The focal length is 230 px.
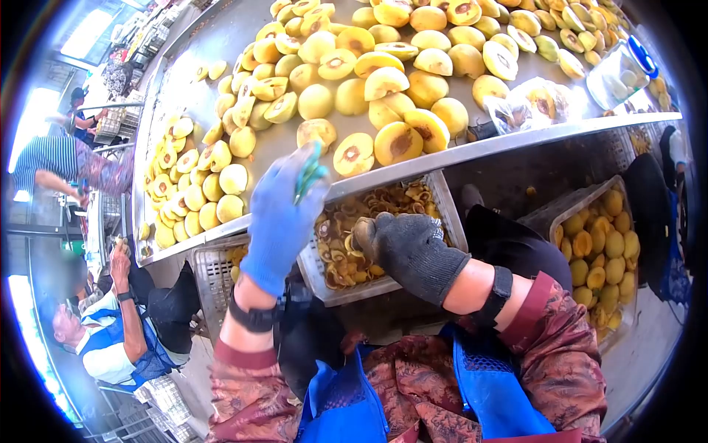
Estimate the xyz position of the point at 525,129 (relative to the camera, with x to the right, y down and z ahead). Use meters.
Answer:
(0.243, -0.126, 0.235)

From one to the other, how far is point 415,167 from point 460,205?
0.440 metres

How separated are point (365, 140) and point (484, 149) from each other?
161mm

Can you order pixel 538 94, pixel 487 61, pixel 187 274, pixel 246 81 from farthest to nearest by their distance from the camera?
pixel 187 274
pixel 246 81
pixel 487 61
pixel 538 94

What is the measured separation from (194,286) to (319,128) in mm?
679

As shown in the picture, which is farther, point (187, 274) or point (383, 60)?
point (187, 274)

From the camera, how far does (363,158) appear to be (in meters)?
0.292

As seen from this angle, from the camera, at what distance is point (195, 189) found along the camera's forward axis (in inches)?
16.69

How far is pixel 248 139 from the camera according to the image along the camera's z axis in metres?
0.389

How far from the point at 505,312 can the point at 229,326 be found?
0.301 m

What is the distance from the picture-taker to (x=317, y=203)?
22.9 centimetres

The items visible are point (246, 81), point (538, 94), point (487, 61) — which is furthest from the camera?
point (246, 81)

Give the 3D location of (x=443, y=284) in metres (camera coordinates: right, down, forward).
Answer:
(0.090, 0.066, 0.209)

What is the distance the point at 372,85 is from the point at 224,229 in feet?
1.114

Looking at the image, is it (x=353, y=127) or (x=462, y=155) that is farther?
(x=353, y=127)

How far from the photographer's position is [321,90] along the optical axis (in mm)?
338

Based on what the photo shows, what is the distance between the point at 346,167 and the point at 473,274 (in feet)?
0.677

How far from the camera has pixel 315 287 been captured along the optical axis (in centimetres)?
50.8

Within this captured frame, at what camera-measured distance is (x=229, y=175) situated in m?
0.396

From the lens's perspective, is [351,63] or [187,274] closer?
[351,63]

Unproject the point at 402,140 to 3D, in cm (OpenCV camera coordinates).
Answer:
(6.6, -10.3, 28.7)

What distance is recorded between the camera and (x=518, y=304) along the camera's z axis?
0.172 metres

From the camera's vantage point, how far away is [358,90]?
323 millimetres
